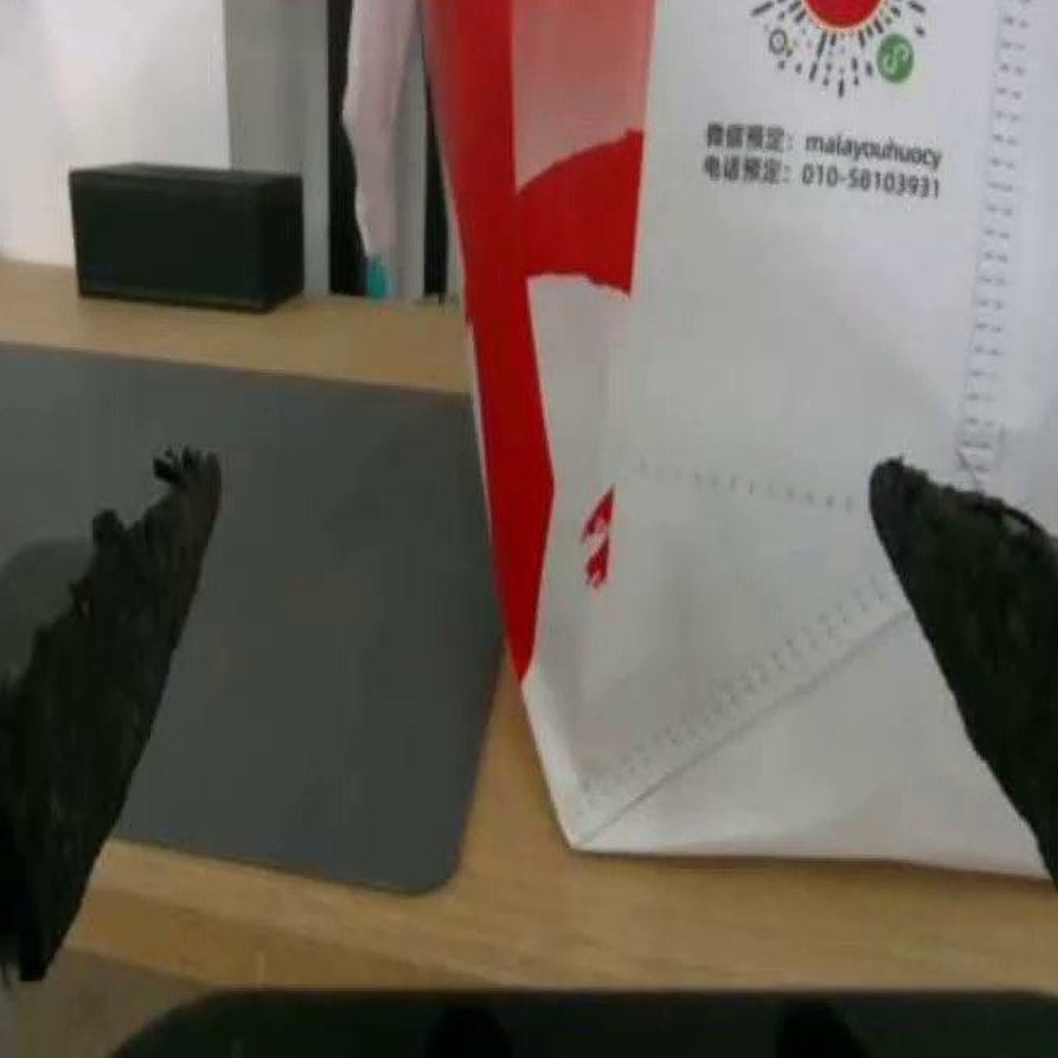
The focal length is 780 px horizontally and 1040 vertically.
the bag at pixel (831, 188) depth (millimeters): 196
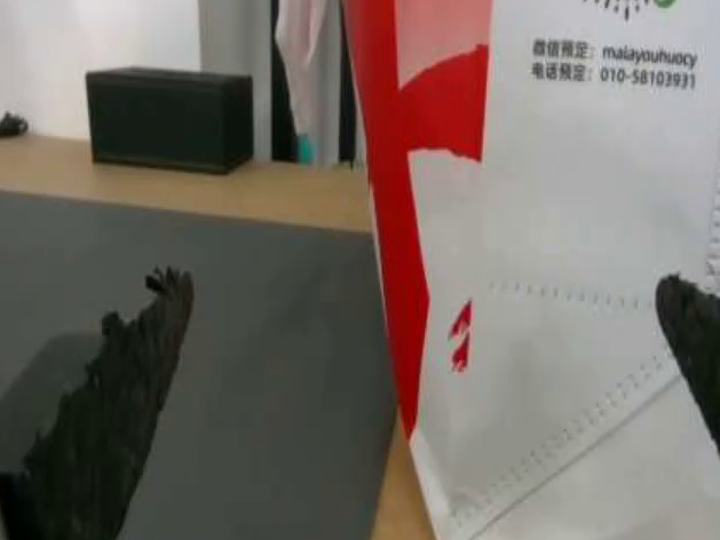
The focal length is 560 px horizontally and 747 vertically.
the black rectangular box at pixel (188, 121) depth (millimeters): 769
